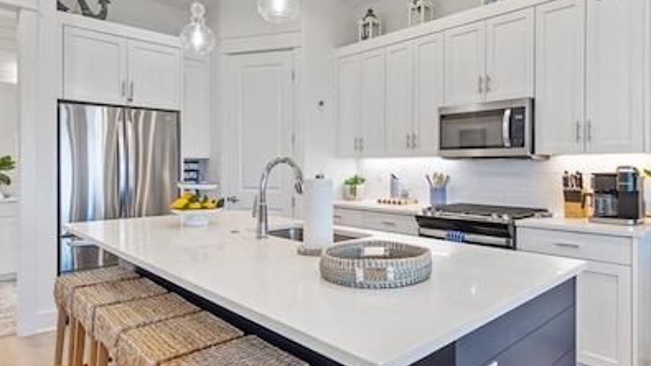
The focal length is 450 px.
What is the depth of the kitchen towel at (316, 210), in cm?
188.4
